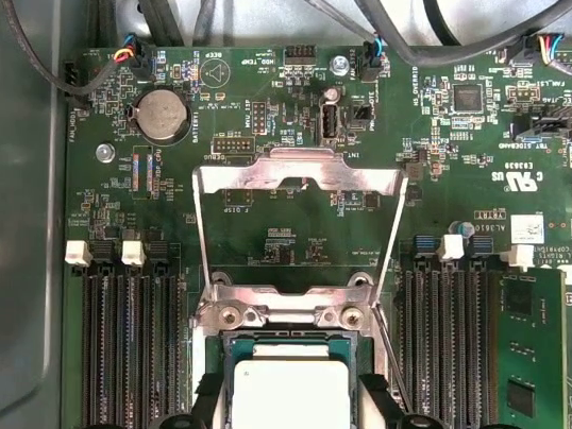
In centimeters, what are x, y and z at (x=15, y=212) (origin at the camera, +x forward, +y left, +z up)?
(13.7, 9.1, 0.1)

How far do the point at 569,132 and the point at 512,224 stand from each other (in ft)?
0.144

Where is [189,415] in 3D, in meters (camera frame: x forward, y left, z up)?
(0.107, 0.025, -0.053)

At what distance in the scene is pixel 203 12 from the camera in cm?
18.7

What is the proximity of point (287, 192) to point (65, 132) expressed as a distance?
9.4 cm

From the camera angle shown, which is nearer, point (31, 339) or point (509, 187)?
point (31, 339)

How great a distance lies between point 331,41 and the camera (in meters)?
0.186

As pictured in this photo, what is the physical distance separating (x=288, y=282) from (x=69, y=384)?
0.095 metres

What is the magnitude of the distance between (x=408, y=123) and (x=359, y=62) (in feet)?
0.103

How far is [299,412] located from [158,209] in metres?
0.094

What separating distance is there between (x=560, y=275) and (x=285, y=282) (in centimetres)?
9.2

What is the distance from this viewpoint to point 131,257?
14.7 cm

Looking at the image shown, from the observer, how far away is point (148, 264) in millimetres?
159

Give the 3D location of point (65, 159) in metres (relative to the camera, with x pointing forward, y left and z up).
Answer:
(0.167, 0.089, 0.022)

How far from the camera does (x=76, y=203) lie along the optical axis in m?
0.166

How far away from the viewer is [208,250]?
6.50 inches

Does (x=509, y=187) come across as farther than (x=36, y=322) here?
Yes

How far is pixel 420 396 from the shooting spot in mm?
163

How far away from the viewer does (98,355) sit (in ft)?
0.523

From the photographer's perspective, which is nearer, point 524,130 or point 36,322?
point 36,322

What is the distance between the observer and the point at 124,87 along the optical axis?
0.170m
